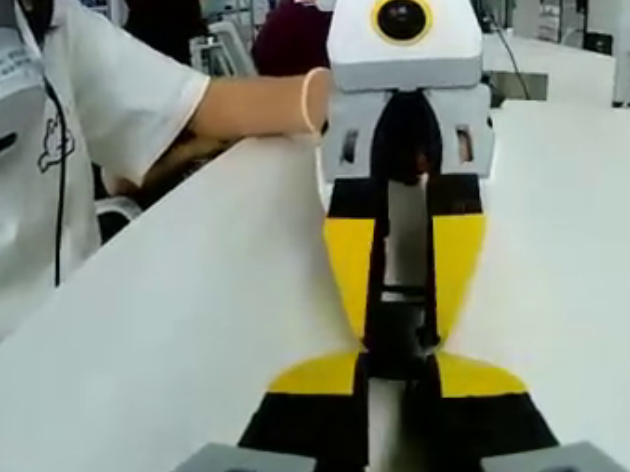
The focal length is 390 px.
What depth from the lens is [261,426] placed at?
0.079 metres

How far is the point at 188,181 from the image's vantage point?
1.023 ft

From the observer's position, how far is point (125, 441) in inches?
4.47

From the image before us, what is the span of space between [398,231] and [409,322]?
84 millimetres

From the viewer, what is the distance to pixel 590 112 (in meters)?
0.438

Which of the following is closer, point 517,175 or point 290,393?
point 290,393

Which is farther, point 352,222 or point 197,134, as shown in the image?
point 197,134

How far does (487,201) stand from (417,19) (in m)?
0.137

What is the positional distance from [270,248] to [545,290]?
0.142 metres

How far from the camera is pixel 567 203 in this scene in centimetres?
22.3

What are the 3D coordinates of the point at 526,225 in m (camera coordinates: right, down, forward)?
(0.123, -0.004, 0.206)

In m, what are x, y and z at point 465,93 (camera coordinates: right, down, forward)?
(0.070, -0.067, 0.167)

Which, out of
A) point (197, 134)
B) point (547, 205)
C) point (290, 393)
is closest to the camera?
point (290, 393)

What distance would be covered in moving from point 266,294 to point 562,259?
0.489 ft

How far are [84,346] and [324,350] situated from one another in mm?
111

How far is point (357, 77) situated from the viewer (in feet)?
0.557

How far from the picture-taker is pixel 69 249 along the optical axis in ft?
1.043

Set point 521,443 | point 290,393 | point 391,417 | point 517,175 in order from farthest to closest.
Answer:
point 517,175 > point 391,417 > point 290,393 > point 521,443

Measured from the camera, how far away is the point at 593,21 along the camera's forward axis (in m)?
3.661

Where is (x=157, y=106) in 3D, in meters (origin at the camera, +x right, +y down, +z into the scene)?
(-0.175, -0.130, 0.383)

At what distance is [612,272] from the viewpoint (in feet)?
0.512

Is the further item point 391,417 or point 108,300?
point 108,300

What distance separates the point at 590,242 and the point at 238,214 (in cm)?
21.6
